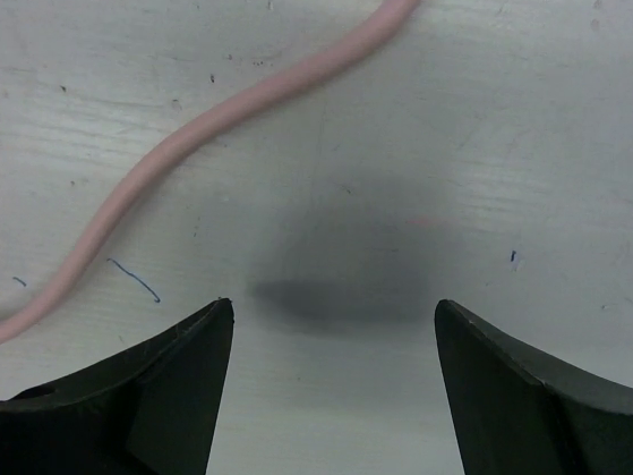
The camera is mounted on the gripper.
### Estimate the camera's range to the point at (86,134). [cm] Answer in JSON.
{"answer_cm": 14.4}

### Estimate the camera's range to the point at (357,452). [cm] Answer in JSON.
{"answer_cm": 19.5}

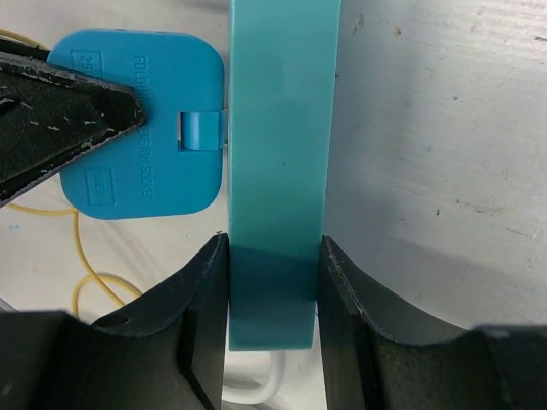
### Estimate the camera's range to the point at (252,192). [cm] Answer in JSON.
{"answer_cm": 12.6}

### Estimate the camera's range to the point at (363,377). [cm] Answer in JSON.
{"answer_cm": 6.5}

